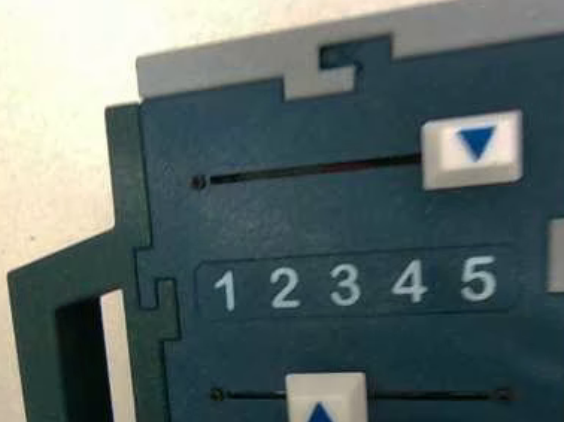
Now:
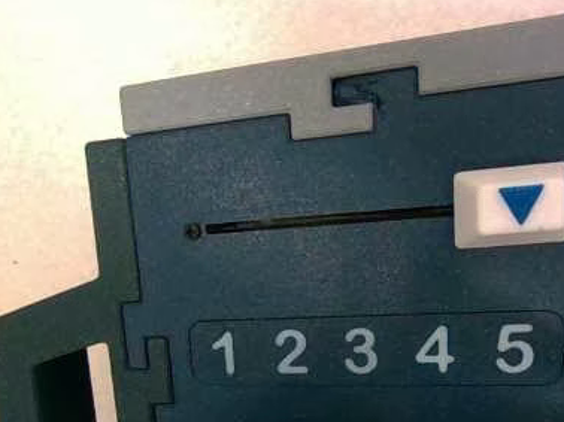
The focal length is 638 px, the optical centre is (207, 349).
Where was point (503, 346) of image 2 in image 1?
[468, 277]
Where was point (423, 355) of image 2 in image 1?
[399, 287]
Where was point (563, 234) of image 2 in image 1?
[515, 173]
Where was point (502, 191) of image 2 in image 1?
[460, 133]
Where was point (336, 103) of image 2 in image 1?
[323, 68]
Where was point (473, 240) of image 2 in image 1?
[438, 180]
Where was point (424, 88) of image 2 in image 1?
[397, 53]
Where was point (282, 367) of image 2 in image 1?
[277, 302]
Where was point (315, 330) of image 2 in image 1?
[305, 267]
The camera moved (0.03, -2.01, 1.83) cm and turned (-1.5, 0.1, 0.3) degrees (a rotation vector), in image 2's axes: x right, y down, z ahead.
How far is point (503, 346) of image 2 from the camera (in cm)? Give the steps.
Same point in image 1: (468, 277)
Lens distortion: small
With the camera's turn undone = (468, 277) rotated by (1.5, -0.1, -0.3) degrees = (467, 259)
Shift in y = 259 - 346 = -87 px
Pixels from centre = 259 - 349 = -90 px
Depth = (focal length * move down - pixels from centre * move ahead) / shift = (638 * (-2.01) - (-90) * 1.83) / (-87) = (-1282.38 - (-164.7)) / (-87) = -1117.68 / (-87) = 12.8 cm
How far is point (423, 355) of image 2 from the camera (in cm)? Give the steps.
Same point in image 1: (399, 287)
Lens distortion: small
With the camera's turn undone = (399, 287) rotated by (1.5, -0.1, -0.3) degrees = (398, 269)
Shift in y = 269 - 355 = -86 px
Pixels from centre = 269 - 349 = -80 px
Depth = (focal length * move down - pixels from centre * move ahead) / shift = (638 * (-2.01) - (-80) * 1.83) / (-86) = (-1282.38 - (-146.4)) / (-86) = -1135.98 / (-86) = 13.2 cm
